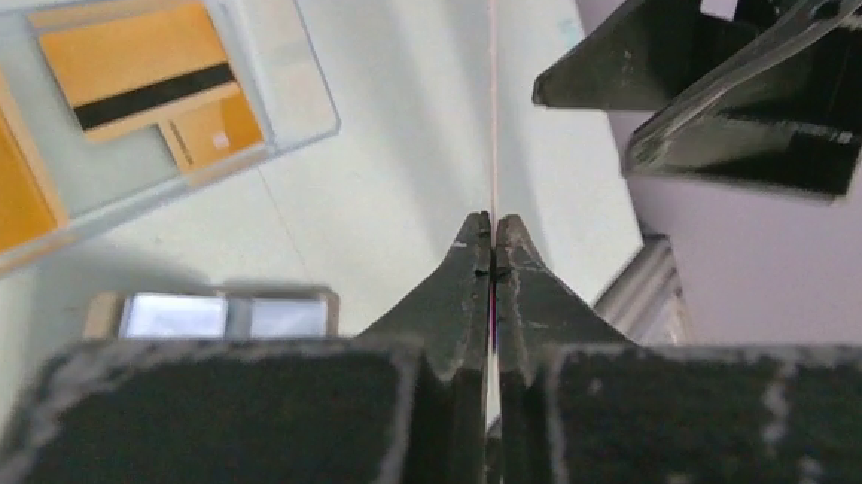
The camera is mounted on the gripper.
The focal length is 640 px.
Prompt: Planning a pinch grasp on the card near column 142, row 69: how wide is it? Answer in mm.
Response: 57

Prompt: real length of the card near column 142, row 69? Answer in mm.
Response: 86

